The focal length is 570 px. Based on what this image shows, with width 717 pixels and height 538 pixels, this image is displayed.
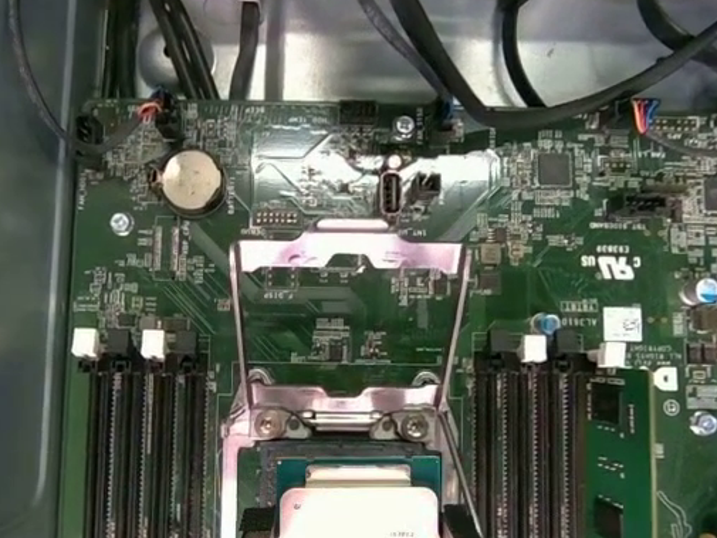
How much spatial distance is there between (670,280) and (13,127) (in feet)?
0.695

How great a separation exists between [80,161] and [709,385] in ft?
0.739

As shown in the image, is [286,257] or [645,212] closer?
[286,257]

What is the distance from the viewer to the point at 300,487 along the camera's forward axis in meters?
0.147

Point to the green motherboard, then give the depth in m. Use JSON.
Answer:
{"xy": [158, 251], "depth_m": 0.185}

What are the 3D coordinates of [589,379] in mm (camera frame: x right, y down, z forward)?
(73, 35, 179)

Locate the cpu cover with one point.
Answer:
(349,251)

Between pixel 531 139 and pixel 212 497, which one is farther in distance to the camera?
pixel 531 139

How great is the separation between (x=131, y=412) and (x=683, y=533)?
0.184 meters

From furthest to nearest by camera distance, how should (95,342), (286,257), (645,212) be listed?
(645,212) > (95,342) > (286,257)

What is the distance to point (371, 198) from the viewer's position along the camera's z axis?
193 millimetres

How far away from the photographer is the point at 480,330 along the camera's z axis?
189 millimetres

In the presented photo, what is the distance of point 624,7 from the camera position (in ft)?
0.740

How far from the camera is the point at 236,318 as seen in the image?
0.588 feet

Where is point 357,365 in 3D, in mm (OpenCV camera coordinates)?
(-1, 32, 185)

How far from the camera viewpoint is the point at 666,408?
0.191 meters

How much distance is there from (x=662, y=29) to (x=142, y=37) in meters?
0.183

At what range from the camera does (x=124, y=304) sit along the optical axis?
0.182 meters

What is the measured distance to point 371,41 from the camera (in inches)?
8.52
